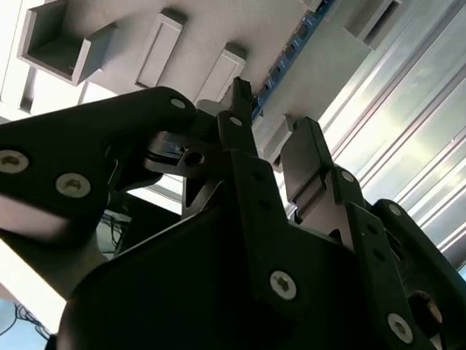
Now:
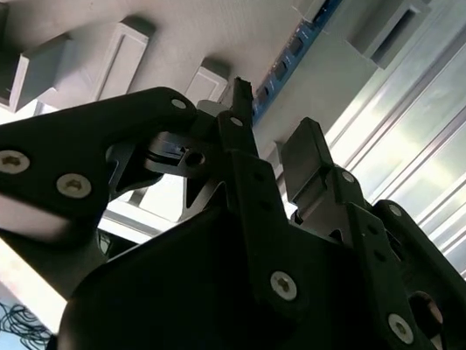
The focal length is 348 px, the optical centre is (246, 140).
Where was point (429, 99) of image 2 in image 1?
[416, 77]
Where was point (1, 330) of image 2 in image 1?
[17, 317]
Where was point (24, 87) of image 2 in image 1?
[85, 65]
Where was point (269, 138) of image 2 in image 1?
[279, 112]
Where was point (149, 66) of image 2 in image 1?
[181, 50]
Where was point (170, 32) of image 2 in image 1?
[199, 21]
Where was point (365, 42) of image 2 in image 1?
[358, 28]
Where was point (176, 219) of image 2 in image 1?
hidden
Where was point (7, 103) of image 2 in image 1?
[70, 78]
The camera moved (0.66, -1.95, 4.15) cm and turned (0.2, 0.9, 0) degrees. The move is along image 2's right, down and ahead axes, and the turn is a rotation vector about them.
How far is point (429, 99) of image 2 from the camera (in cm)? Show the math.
In image 1: (416, 77)
Lens distortion: small
Corrected for the turn = (416, 77) rotated by (-0.2, -0.9, 0) degrees = (409, 79)
Disparity in x = 409 - 429 = -20 px
Pixels from centre = 409 - 246 = 163 px
Depth = (focal length × move right - pixels from centre × move ahead) / disparity = (348 × 0.66 - 163 × 4.15) / (-20) = (229.68 - 676.45) / (-20) = -446.77 / (-20) = 22.3 cm
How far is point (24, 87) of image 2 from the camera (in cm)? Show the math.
In image 1: (85, 65)
Lens distortion: small
Corrected for the turn = (85, 65) rotated by (-0.2, -0.9, 0) degrees = (78, 66)
Disparity in x = 78 - 24 = 54 px
Pixels from centre = 78 - 246 = -168 px
Depth = (focal length × move right - pixels from centre × move ahead) / disparity = (348 × 0.66 - (-168) × 4.15) / 54 = (229.68 - (-697.2)) / 54 = 926.88 / 54 = 17.2 cm
